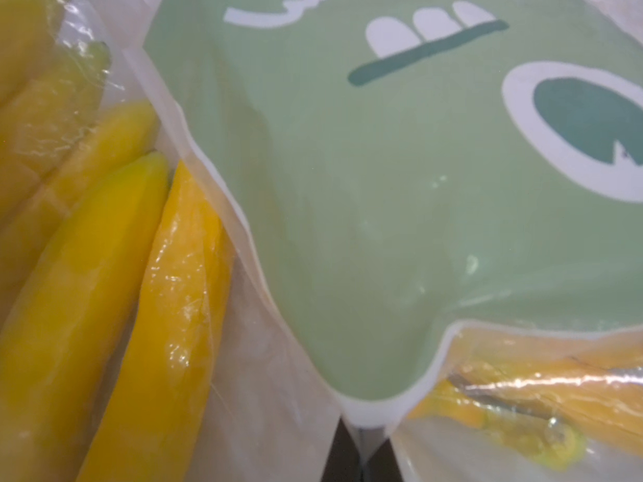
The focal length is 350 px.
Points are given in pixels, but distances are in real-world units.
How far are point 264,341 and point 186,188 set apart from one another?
0.252 feet

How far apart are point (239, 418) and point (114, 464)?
1.96 inches

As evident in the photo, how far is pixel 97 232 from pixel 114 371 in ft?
0.174

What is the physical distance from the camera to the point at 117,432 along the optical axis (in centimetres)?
13.5

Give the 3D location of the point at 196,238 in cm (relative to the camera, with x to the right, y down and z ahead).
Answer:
(-5.0, -0.1, 15.2)

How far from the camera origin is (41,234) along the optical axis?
5.94 inches

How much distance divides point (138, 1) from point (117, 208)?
0.585 feet

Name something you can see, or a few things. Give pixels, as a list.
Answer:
- bags (408, 167)

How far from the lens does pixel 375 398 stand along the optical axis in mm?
142

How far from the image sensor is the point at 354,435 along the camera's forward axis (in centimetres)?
8.2

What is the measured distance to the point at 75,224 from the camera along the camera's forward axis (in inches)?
5.83

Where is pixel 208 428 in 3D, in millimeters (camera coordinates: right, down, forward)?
(-49, 78, 166)

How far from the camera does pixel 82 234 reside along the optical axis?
0.146 m

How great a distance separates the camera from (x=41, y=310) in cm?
14.0

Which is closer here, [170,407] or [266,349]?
[170,407]

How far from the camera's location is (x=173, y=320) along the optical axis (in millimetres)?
145

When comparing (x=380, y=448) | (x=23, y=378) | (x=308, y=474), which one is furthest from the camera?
(x=308, y=474)

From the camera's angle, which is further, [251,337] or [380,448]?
[251,337]
